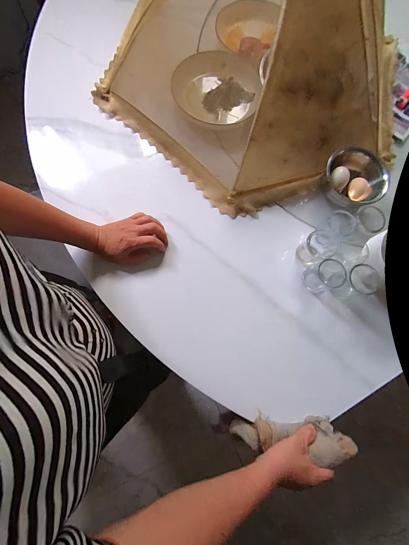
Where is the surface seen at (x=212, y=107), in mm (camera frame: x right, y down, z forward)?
(21, -409, 574)

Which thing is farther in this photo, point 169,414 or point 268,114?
point 169,414

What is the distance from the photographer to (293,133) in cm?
46.4

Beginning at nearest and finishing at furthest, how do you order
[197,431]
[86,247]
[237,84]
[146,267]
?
[86,247], [146,267], [237,84], [197,431]

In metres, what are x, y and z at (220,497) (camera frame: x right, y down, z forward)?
(0.020, 0.286, 0.295)

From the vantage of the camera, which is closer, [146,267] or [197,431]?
[146,267]

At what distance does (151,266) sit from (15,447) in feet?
1.16

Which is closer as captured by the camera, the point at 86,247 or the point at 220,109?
the point at 86,247

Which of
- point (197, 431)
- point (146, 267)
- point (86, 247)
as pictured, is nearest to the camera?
point (86, 247)

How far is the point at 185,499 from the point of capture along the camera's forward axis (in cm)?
28.4

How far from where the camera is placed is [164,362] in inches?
16.78

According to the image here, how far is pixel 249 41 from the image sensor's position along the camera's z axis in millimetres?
593

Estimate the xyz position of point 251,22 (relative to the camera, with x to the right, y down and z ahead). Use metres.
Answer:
(0.131, -0.700, 0.651)

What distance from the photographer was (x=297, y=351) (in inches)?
17.94

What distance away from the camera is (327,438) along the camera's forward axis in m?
0.39

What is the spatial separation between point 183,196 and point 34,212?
0.27m

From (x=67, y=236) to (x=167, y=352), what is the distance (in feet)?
0.88

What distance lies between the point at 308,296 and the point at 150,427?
1.07 meters

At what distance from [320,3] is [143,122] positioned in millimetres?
385

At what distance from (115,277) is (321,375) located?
0.44 m

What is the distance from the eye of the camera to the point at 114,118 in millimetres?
538

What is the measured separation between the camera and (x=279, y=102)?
427 millimetres

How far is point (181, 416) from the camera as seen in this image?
1148 mm
